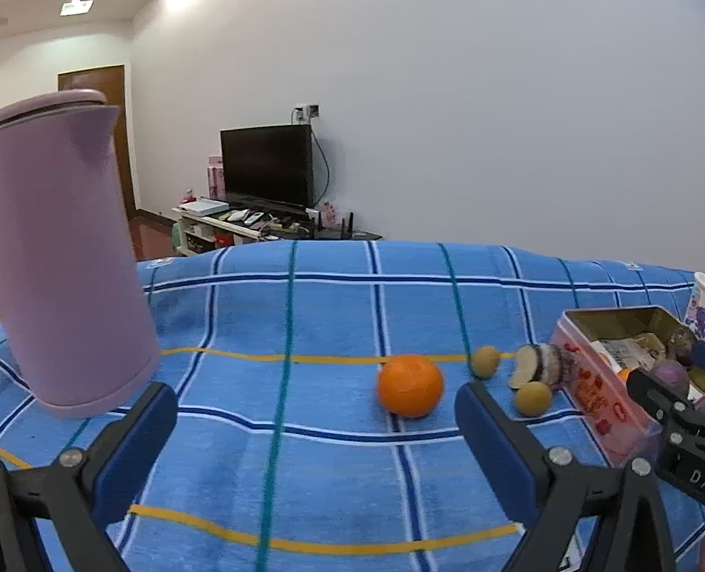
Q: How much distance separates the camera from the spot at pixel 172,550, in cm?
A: 10.9
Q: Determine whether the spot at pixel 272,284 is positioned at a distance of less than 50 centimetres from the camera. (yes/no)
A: Yes
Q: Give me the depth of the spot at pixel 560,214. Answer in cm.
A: 112.0
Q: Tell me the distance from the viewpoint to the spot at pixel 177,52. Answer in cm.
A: 217.6
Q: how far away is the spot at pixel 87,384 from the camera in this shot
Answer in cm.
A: 18.0
